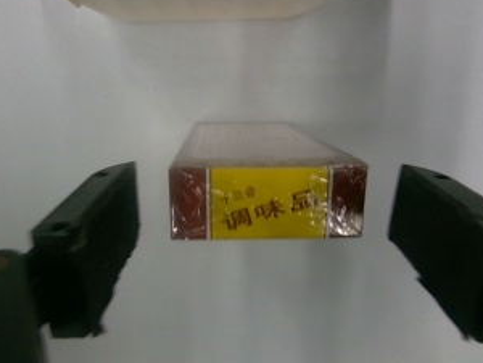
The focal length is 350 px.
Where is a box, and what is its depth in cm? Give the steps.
Location: (264, 183)
Endpoints: (169, 181), (364, 181)
Span in the image = 364 - 169 = 195 px
Physical span ≈ 5.8 cm
Distance from the camera = focal length * physical span / span in the image = 350 * 5.8 / 195 = 10.4 cm
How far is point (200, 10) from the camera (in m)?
0.166
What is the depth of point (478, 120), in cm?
22.2
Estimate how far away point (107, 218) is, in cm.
8.1
